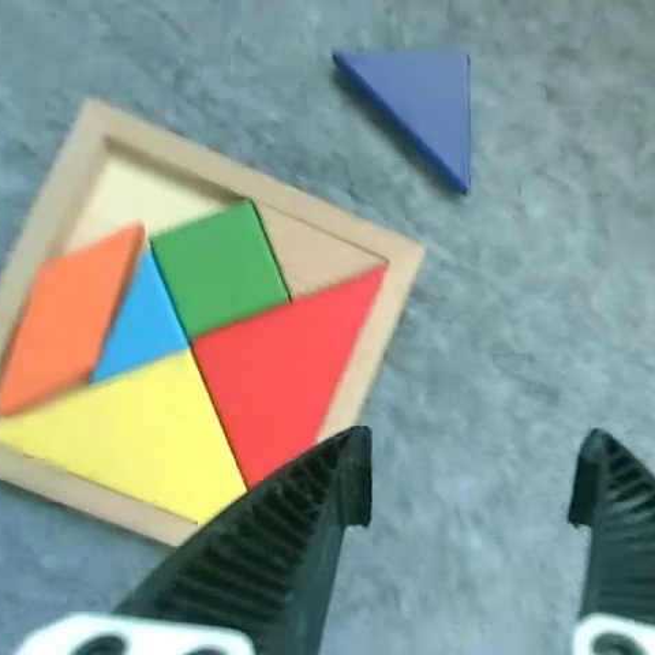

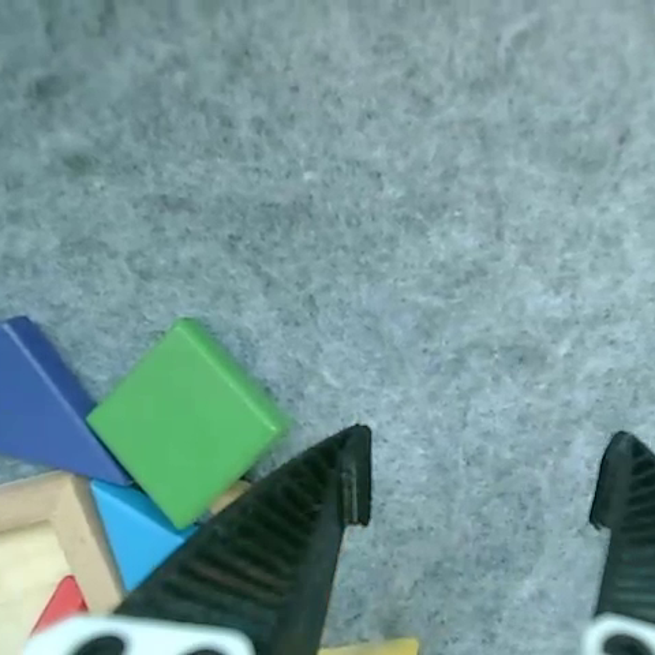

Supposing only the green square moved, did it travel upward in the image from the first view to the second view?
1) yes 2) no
2)
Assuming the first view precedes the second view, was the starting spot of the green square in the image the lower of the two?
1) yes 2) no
2)
